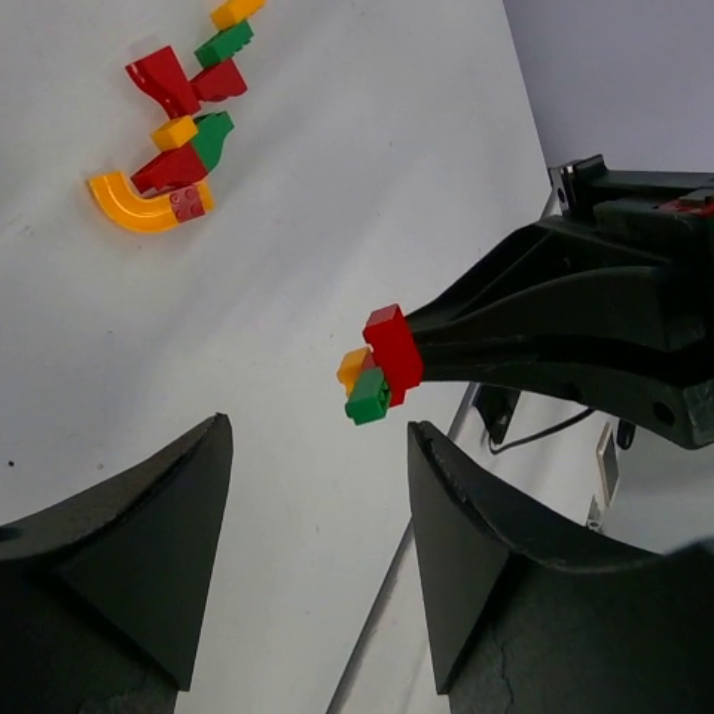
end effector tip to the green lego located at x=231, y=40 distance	250 mm.
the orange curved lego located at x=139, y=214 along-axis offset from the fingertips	144 mm.
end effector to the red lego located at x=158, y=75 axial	197 mm.
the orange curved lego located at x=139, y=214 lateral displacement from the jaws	90 mm left.
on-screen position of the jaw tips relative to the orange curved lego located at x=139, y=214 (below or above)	Below.
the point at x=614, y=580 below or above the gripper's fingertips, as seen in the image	Below.
